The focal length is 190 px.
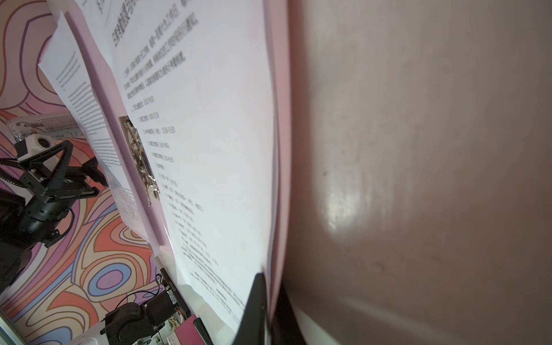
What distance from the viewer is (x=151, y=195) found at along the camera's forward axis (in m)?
0.237

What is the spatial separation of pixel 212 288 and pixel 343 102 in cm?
17.8

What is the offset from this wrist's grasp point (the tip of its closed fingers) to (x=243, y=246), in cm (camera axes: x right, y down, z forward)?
(-1.0, -1.3, 0.9)

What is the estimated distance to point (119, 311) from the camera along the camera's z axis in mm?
455

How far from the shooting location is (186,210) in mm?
148

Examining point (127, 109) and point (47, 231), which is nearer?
point (127, 109)

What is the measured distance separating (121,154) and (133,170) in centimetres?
3.4

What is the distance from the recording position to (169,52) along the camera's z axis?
0.089m

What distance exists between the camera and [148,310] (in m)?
0.462

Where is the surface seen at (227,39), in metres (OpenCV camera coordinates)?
(-0.012, -0.039, 0.061)

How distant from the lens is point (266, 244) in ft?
0.295

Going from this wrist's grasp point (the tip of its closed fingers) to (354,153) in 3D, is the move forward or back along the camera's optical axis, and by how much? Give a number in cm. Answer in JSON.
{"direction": "back", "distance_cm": 4.6}

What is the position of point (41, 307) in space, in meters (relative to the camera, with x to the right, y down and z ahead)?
(-0.665, 0.376, 0.573)

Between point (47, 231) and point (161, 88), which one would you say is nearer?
point (161, 88)

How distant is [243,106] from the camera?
0.219 feet

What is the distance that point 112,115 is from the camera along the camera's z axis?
23.2 cm

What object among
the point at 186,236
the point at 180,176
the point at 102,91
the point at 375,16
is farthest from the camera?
the point at 102,91

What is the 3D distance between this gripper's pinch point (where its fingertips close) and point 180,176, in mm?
83

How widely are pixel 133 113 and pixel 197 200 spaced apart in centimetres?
10.4

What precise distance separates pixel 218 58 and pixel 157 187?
171 mm

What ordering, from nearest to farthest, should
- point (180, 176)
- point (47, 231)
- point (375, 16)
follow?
point (375, 16) < point (180, 176) < point (47, 231)

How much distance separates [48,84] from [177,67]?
73.0 centimetres

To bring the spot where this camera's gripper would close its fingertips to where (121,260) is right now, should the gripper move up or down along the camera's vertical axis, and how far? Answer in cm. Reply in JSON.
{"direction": "down", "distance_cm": 24.7}

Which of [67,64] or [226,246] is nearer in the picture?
[226,246]

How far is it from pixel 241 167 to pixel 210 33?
0.046 m

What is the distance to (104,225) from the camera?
2.138ft

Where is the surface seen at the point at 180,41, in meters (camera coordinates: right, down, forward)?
(-0.035, -0.051, 0.080)
